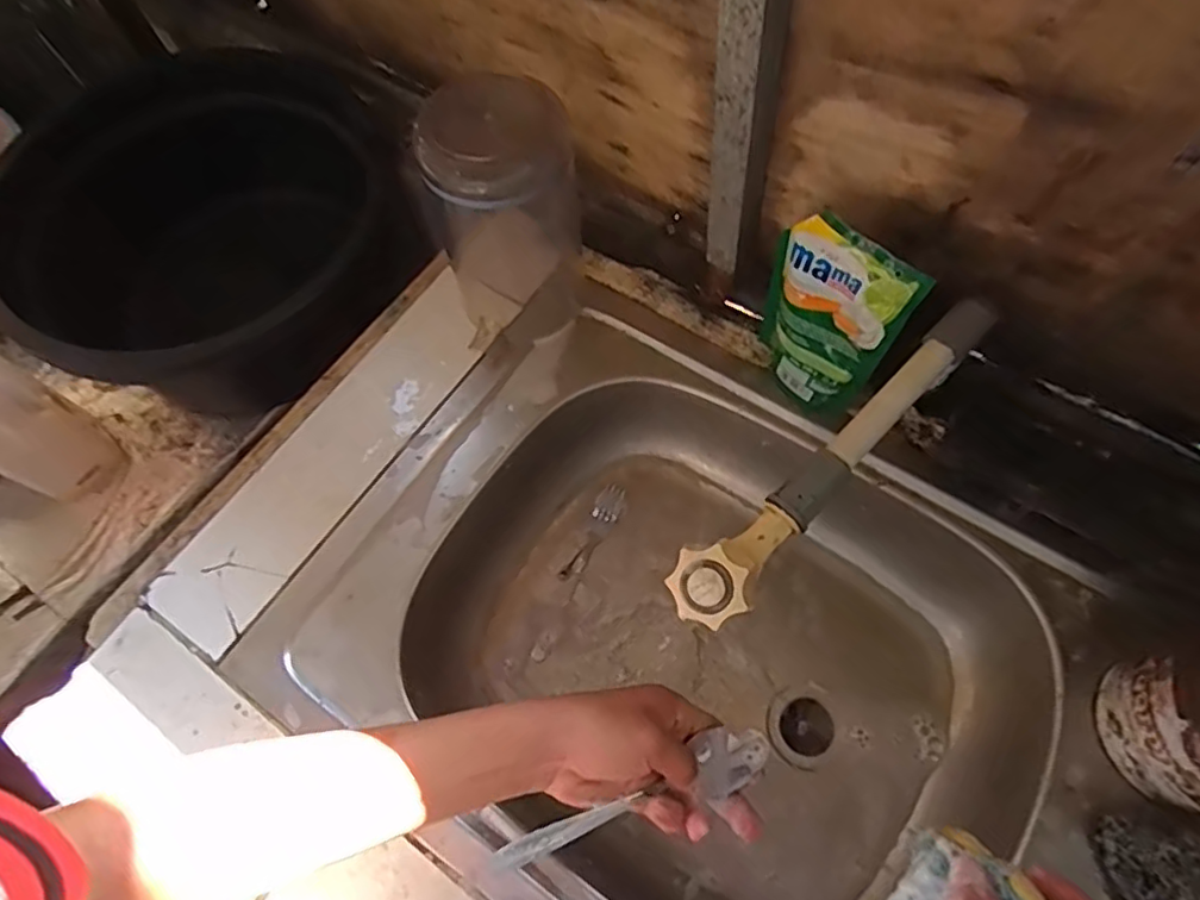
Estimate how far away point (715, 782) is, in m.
0.402
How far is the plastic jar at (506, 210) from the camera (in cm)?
56.8
